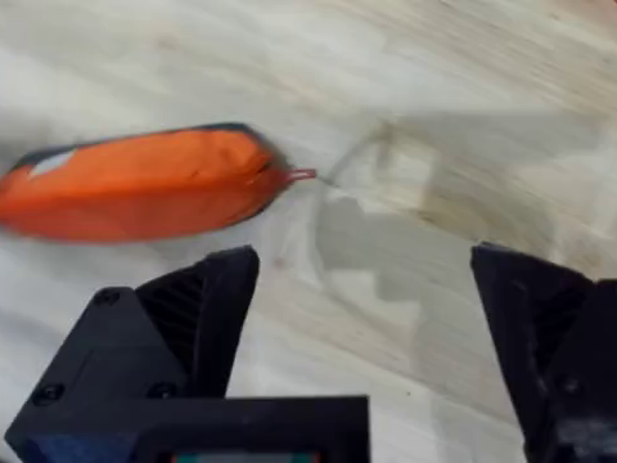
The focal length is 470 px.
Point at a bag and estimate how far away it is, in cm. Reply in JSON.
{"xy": [166, 184], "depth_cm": 33.0}
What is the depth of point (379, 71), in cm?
38.9
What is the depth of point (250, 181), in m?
0.34
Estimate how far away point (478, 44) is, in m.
0.38
